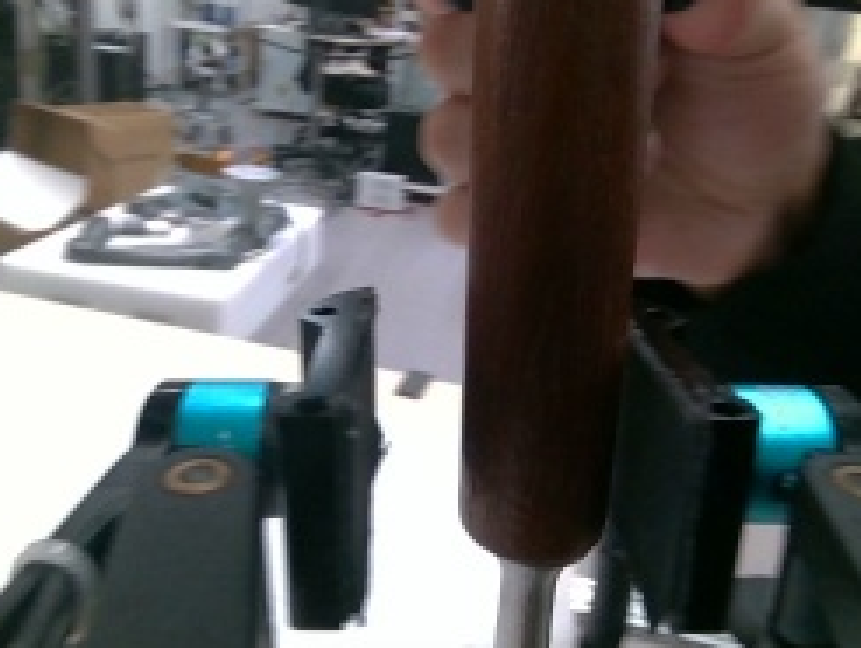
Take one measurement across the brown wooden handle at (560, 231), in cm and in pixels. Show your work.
Real span ≈ 1.8 cm
Edge pixels: (472, 229), (630, 233)
Apparent span = √((630 − 472)² + (233 − 229)²) = 158 px
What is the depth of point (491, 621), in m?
0.378
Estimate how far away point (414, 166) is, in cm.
364.1
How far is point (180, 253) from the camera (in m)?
1.999
